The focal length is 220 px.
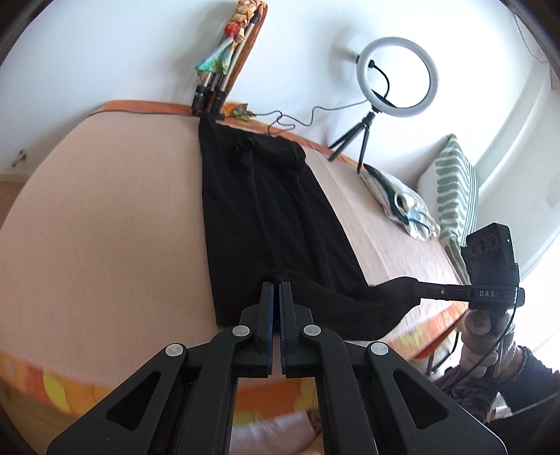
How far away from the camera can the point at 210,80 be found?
40.4 centimetres

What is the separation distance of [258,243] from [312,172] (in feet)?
0.88

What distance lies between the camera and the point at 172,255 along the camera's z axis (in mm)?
203

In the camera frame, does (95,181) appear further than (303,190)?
No

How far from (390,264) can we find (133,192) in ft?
1.46

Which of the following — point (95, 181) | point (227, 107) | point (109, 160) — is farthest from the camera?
point (227, 107)

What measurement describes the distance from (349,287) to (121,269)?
27.1 cm

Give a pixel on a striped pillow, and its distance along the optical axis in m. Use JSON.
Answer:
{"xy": [455, 189], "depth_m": 0.717}

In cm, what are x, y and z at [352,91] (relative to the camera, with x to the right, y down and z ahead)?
(23.7, -44.1, 53.7)

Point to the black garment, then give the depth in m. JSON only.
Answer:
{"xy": [266, 217], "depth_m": 0.293}

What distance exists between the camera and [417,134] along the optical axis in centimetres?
69.8

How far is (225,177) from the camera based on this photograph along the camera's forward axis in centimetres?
31.0

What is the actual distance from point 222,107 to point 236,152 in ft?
0.80

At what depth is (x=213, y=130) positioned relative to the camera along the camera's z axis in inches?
15.40

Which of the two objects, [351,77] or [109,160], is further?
[351,77]

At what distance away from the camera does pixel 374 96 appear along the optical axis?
469mm

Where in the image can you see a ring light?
(396, 82)

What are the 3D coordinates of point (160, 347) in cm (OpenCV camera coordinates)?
(-9.6, 9.5, 14.3)

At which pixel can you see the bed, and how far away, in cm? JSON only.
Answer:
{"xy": [105, 228], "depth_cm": 18.3}

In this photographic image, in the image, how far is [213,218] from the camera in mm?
250

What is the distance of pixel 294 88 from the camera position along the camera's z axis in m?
0.51
